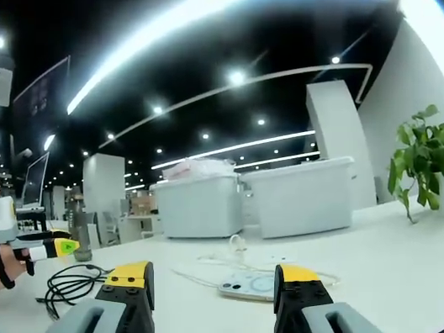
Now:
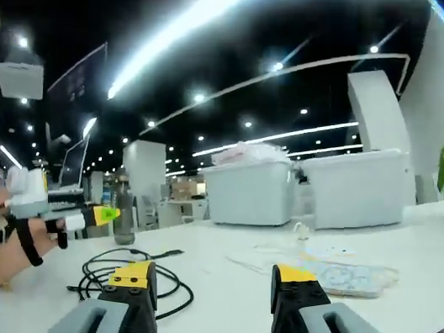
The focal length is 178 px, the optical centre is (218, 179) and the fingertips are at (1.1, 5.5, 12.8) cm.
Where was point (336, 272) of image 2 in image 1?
[265, 279]
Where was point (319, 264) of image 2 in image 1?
[254, 273]
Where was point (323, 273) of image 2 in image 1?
[252, 281]
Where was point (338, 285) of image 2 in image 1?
[265, 292]
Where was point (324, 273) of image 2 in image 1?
[253, 281]
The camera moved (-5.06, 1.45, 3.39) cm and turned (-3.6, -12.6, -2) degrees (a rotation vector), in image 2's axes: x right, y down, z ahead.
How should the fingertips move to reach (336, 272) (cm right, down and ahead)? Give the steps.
In image 1: (265, 279)
Lens distortion: too large to triangulate
Estimated depth ≈ 20.3 cm
Right of the camera ≈ 18.3 cm
Down from the camera ≈ 14.3 cm
Offset = (right, down, depth) − fingertips = (18.3, 14.3, 20.3) − (1.1, 5.5, 12.8) = (17.2, 8.8, 7.5) cm
Would the fingertips close on that exact spot? no
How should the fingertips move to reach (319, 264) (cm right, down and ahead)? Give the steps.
In image 1: (254, 273)
Lens distortion: too large to triangulate
Estimated depth ≈ 24.7 cm
Right of the camera ≈ 17.4 cm
Down from the camera ≈ 14.7 cm
Offset = (right, down, depth) − fingertips = (17.4, 14.7, 24.7) − (1.1, 5.5, 12.8) = (16.3, 9.2, 11.9) cm
Would the fingertips close on that exact spot? no
